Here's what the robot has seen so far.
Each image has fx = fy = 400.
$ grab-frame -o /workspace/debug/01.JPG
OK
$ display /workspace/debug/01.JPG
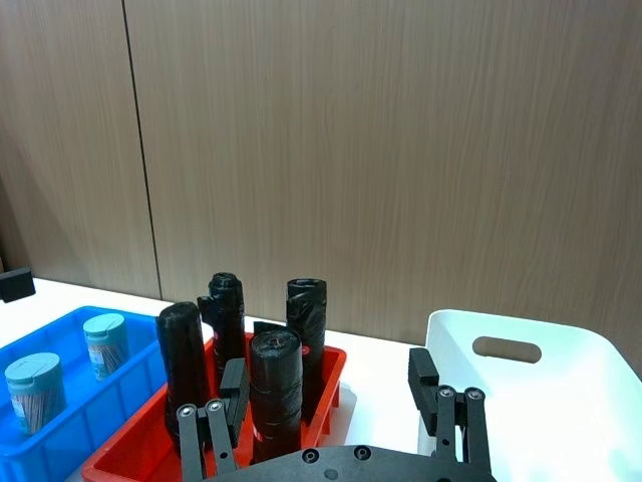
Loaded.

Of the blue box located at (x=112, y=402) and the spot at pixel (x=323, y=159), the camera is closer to the blue box located at (x=112, y=402).
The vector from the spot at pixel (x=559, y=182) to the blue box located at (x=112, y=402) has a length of 574mm.
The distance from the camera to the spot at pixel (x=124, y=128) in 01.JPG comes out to 657mm.
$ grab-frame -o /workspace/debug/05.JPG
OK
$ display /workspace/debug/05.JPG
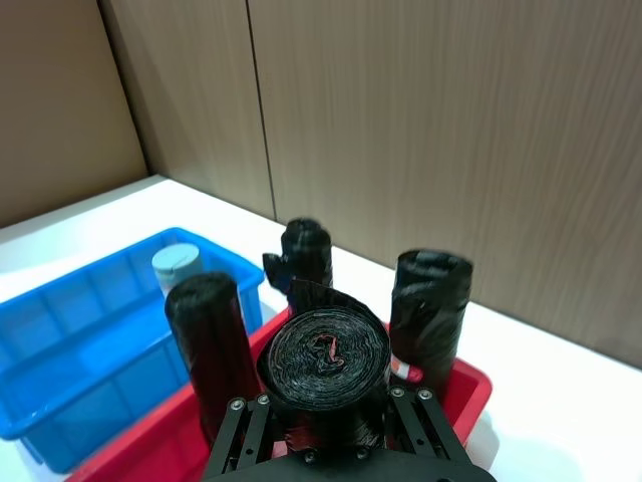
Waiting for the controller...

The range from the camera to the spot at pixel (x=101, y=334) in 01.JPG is 492mm.
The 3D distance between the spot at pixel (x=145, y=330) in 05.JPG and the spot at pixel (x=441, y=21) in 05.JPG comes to 430mm.
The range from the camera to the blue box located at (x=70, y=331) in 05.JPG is 427mm.
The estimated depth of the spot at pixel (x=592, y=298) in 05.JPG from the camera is 351mm.
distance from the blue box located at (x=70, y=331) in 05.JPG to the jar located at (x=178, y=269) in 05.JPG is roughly 149mm
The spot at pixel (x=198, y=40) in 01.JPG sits 576mm from the camera.
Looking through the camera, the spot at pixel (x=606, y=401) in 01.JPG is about 397mm away.
